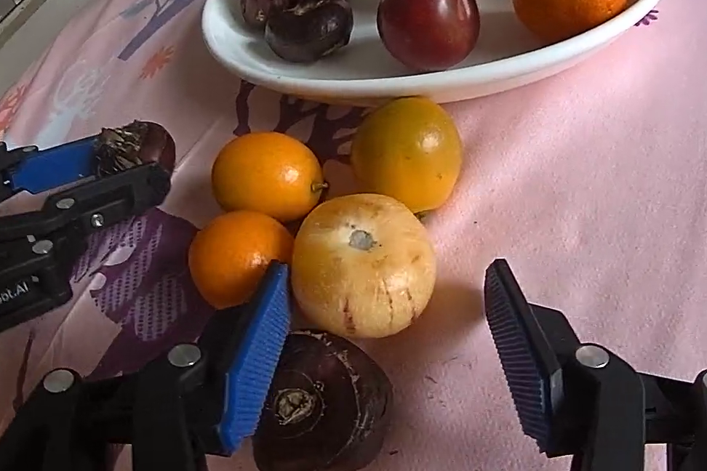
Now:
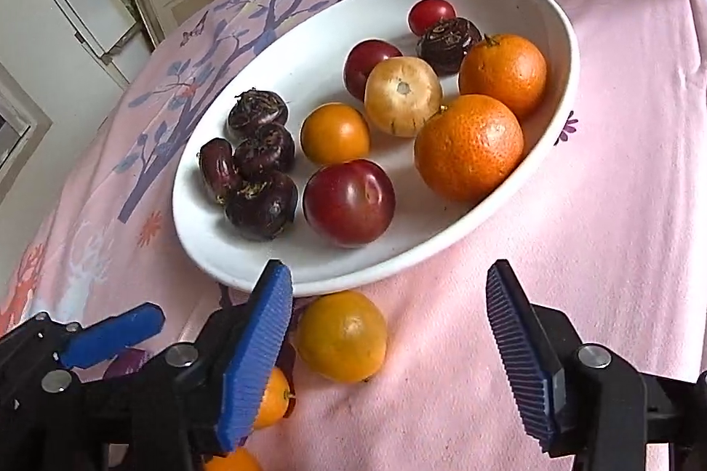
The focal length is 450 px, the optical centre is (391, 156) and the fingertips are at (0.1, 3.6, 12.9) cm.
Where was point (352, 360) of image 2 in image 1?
[418, 181]
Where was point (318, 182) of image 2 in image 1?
out of view
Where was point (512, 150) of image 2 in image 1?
out of view
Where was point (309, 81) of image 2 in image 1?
out of view
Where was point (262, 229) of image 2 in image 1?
[312, 43]
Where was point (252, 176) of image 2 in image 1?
out of view
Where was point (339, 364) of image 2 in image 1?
[403, 180]
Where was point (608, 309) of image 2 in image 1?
[701, 175]
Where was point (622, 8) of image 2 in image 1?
out of view
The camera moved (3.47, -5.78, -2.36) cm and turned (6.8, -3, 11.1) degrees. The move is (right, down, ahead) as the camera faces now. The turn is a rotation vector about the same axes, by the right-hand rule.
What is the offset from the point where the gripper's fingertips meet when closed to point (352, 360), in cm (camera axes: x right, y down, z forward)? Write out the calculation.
Match in image 1: (418, 181)
Lens distortion: too large to triangulate
Depth by eye ≈ 15.7 cm
Right of the camera ≈ -1.5 cm
Down from the camera ≈ 7.7 cm
From the fingertips = (right, down, depth) - fingertips = (-1.5, 7.7, 15.7) - (0.1, 3.6, 12.9) = (-1.6, 4.1, 2.8) cm
Between the fingers? no
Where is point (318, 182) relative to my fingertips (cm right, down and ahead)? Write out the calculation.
Match in image 1: out of view, so can't triangulate
Depth by eye ≈ 19.3 cm
Right of the camera = (x - centre x) × depth / focal length = (318 - 391) × 19.3 / 450 = -3.1 cm
Down from the camera = (y - centre y) × depth / focal length = (182 - 156) × 19.3 / 450 = 1.1 cm
From the fingertips = (right, down, depth) - fingertips = (-3.1, 1.1, 19.3) - (0.1, 3.6, 12.9) = (-3.2, -2.5, 6.4) cm
Between the fingers? no
